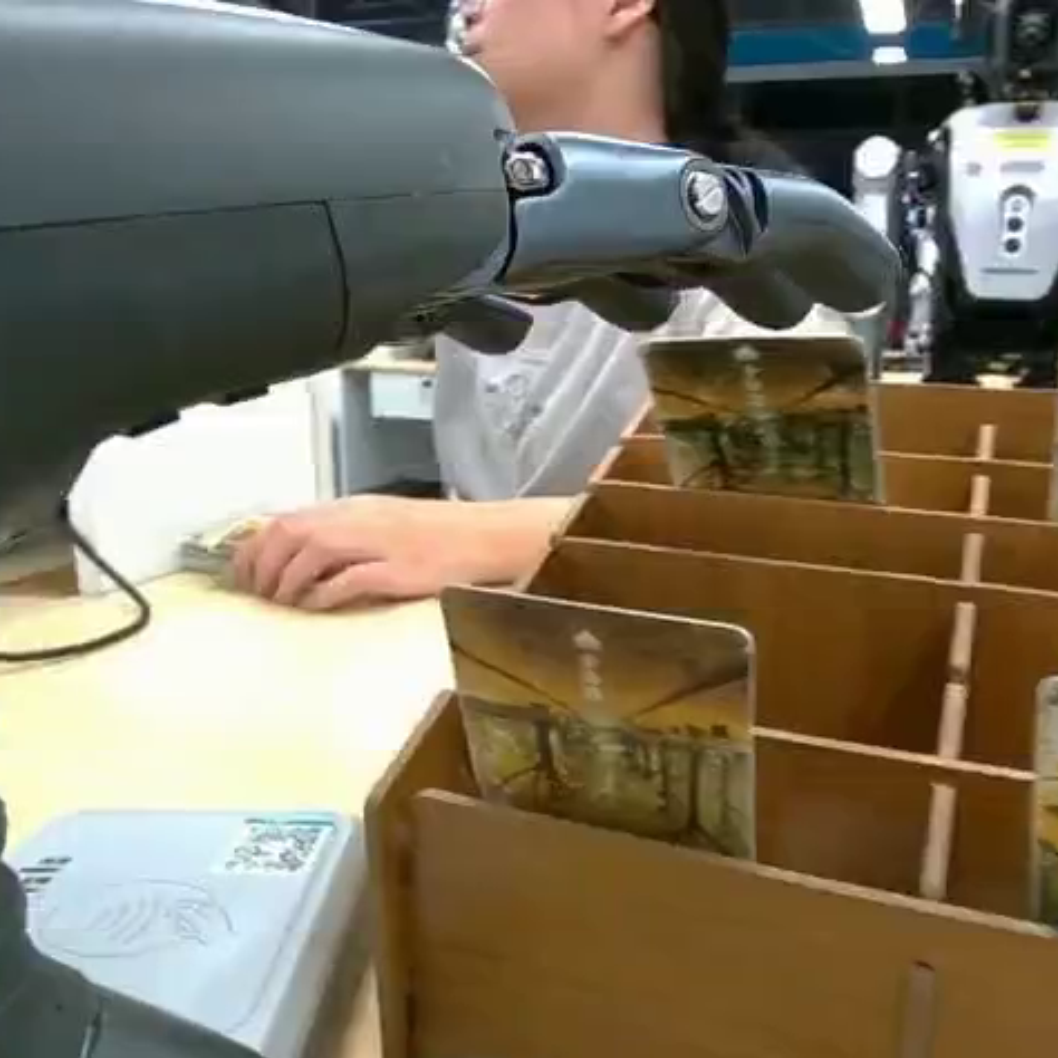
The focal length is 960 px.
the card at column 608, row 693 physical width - 2 in
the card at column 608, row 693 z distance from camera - 6 in
